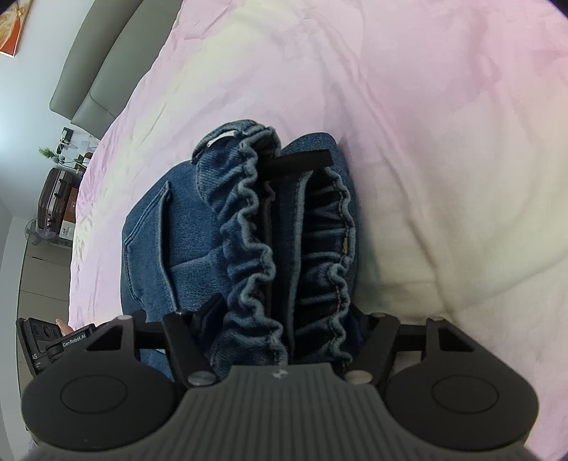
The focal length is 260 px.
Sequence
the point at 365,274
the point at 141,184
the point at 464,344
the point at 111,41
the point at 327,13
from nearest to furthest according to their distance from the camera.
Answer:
the point at 464,344 < the point at 365,274 < the point at 327,13 < the point at 141,184 < the point at 111,41

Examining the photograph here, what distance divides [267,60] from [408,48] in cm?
16.8

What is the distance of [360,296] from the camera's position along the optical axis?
14.5 centimetres

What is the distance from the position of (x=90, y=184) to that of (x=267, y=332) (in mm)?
1171

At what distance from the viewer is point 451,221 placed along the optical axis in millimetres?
110

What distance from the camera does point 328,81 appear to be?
0.600ft

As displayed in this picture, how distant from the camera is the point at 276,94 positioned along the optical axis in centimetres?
22.7

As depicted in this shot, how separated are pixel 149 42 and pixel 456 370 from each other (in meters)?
1.30

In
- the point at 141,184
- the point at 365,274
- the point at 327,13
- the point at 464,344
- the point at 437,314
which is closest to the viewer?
the point at 464,344

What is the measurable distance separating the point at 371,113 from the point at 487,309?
0.438 feet

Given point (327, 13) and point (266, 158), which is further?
point (327, 13)

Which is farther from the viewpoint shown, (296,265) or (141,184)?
(141,184)

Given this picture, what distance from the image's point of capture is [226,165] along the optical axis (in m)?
0.11

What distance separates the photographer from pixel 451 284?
0.11m

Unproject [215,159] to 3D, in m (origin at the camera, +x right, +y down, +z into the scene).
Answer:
(-0.027, -0.034, 0.108)

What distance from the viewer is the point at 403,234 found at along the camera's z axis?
0.13 m

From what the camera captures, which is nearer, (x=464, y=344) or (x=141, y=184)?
(x=464, y=344)

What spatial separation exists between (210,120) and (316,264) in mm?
271

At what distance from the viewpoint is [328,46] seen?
0.19m

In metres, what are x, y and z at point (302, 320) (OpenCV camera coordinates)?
(0.011, 0.036, 0.112)

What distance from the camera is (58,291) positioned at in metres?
2.53

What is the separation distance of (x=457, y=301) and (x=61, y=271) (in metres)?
3.89

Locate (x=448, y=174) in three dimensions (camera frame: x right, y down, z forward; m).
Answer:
(0.087, -0.033, 0.113)
